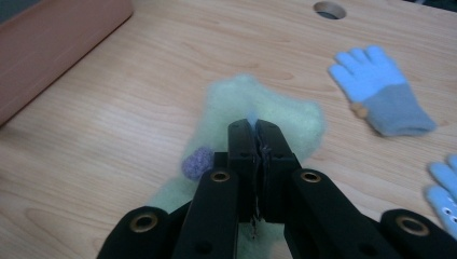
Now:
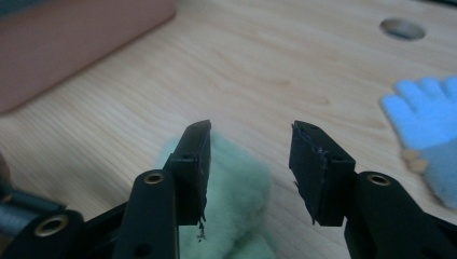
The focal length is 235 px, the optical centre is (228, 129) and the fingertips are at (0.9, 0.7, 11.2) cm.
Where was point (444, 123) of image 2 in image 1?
[372, 80]
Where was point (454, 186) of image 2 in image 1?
[386, 121]
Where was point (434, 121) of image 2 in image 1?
[367, 79]
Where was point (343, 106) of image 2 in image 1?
[304, 78]
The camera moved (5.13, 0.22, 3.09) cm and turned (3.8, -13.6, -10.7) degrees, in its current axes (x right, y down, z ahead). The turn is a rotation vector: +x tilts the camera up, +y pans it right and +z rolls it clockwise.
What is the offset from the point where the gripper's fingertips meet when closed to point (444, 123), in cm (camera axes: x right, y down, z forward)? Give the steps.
In image 1: (372, 80)
Lens distortion: small
Without the rotation = (372, 80) rotated by (-3.8, 13.6, 10.7) degrees = (469, 126)
Shift in x = 469 − 444 = 25 px
Pixels from centre = 469 − 228 = 241 px
Depth = (focal length × move right − pixels from centre × move ahead) / shift = (235 × 5.13 − 241 × 3.09) / 25 = (1205.55 − 744.69) / 25 = 460.86 / 25 = 18.4 cm
Right of the camera ≈ 17.1 cm
Down from the camera ≈ -0.5 cm
From the fingertips = (right, down, depth) − fingertips = (17.1, -0.5, 18.4) − (0.9, 0.7, 11.2) = (16.2, -1.2, 7.2) cm
Between the fingers? no
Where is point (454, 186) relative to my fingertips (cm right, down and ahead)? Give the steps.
In image 1: (386, 121)
Lens distortion: small
Without the rotation = (386, 121) rotated by (-3.8, 13.6, 10.7) degrees = (482, 179)
Shift in x = 482 − 454 = 28 px
Pixels from centre = 482 − 228 = 254 px
Depth = (focal length × move right − pixels from centre × move ahead) / shift = (235 × 5.13 − 254 × 3.09) / 28 = (1205.55 − 784.86) / 28 = 420.69 / 28 = 15.0 cm
Right of the camera = (x − centre x) × depth / focal length = (454 − 228) × 15.0 / 235 = 14.4 cm
Down from the camera = (y − centre y) × depth / focal length = (186 − 129) × 15.0 / 235 = 3.6 cm
From the fingertips = (right, down, depth) − fingertips = (14.4, 3.6, 15.0) − (0.9, 0.7, 11.2) = (13.5, 2.9, 3.8) cm
Between the fingers? no
